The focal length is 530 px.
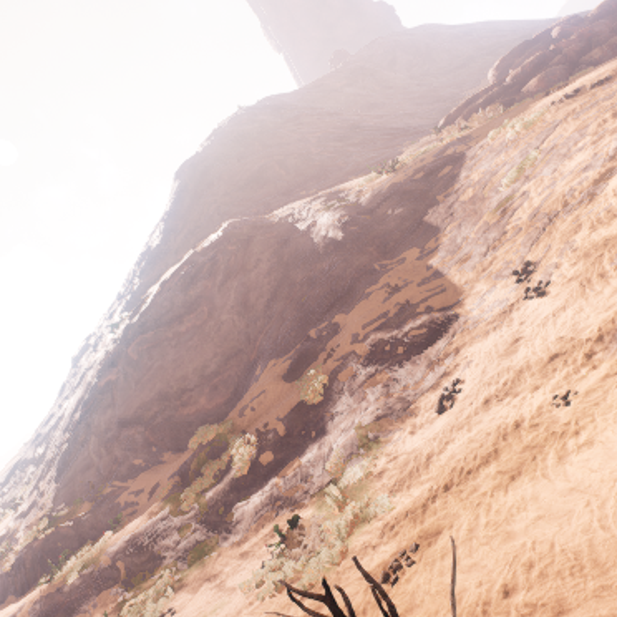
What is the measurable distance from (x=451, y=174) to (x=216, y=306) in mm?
11413

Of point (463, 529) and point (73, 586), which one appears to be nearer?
point (463, 529)

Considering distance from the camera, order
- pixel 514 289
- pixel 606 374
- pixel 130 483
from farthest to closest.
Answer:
pixel 130 483 → pixel 514 289 → pixel 606 374

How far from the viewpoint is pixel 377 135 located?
35.8 meters

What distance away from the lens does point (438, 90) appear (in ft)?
174

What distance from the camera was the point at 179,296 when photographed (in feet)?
81.5

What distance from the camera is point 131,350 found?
81.8 feet

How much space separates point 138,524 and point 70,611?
9.40 ft

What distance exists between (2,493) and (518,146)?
3834 centimetres

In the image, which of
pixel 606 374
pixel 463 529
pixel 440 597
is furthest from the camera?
pixel 606 374

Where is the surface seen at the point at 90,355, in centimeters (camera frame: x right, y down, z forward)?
(-1652, 358, 3919)

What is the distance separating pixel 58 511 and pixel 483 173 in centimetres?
2006

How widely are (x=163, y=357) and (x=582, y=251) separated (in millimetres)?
18174

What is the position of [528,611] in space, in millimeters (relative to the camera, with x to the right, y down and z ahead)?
(1983, 2754, 4893)

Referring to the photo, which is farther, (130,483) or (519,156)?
(130,483)

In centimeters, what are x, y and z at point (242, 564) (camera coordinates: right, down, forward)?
(-145, 558, 1143)

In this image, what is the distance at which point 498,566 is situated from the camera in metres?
5.71

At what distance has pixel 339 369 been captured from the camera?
46.4 feet

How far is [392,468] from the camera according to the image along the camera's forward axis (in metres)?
10.3

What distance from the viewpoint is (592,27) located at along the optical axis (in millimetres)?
26720

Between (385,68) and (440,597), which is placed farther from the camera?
(385,68)

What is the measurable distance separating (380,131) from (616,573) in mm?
34972

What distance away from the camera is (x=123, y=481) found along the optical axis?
19.8m
